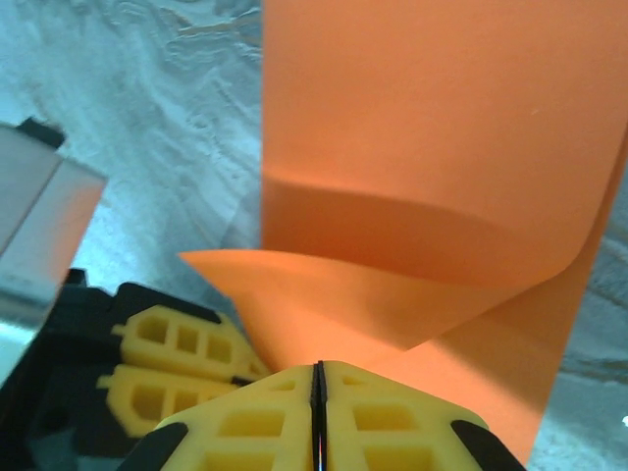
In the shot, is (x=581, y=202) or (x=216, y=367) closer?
(x=581, y=202)

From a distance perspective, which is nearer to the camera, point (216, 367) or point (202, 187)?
point (216, 367)

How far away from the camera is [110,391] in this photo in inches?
4.21

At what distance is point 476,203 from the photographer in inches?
3.58

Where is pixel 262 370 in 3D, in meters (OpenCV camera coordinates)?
(-0.020, 0.051, 0.146)

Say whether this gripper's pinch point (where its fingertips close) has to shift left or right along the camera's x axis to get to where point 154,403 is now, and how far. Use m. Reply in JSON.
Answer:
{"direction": "left", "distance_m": 0.050}

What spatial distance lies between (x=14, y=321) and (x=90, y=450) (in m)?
0.05

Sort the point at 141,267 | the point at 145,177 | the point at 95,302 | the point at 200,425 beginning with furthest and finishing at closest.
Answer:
the point at 141,267, the point at 145,177, the point at 95,302, the point at 200,425

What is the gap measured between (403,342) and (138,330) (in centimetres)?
8.5

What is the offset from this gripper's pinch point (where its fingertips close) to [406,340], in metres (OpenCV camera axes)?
(0.025, -0.005, 0.018)

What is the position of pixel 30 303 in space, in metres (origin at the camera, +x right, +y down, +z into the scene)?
(-0.046, 0.011, 0.061)

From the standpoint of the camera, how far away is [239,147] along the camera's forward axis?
0.454 feet

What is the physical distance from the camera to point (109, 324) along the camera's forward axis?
0.12 meters

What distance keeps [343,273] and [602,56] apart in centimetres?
8.0

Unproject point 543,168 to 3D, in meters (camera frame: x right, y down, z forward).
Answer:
(0.049, -0.014, 0.081)

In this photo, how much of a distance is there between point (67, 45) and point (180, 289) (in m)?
0.15

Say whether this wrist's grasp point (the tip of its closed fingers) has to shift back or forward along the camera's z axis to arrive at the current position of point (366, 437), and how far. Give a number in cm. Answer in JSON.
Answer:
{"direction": "back", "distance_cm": 3.5}

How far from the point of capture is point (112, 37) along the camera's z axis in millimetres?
179

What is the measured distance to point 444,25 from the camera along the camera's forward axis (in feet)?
0.29

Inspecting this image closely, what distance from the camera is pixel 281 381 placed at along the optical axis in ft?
0.26

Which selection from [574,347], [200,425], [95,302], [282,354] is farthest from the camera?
[282,354]

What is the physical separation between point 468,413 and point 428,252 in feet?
0.14

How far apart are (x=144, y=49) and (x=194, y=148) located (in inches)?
2.06

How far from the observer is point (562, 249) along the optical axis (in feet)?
0.27

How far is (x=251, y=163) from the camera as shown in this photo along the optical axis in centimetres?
13.6

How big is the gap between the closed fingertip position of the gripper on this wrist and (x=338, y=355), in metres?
0.04
